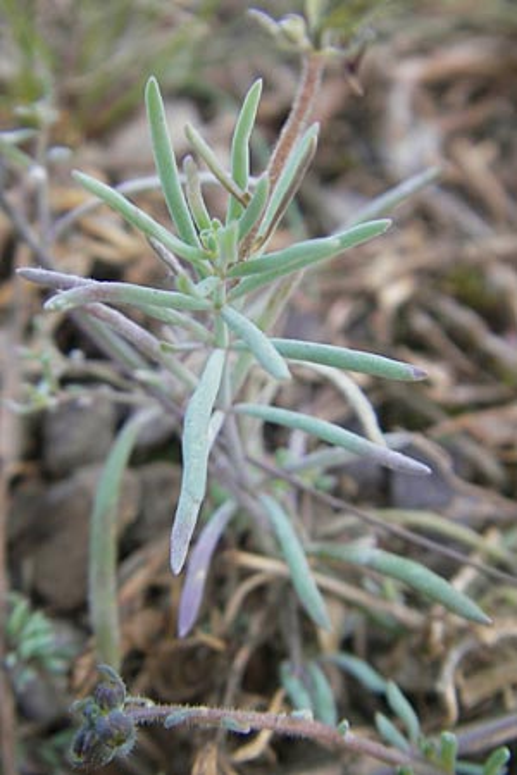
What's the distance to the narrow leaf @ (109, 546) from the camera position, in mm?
around 144 mm
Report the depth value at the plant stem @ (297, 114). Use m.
around 0.132 m
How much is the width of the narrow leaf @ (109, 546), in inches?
around 0.1 in
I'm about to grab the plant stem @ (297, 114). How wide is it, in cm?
around 0.2 cm
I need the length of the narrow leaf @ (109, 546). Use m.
around 0.026 m
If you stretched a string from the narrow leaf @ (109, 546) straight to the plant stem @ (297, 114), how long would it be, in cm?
around 5.0 cm
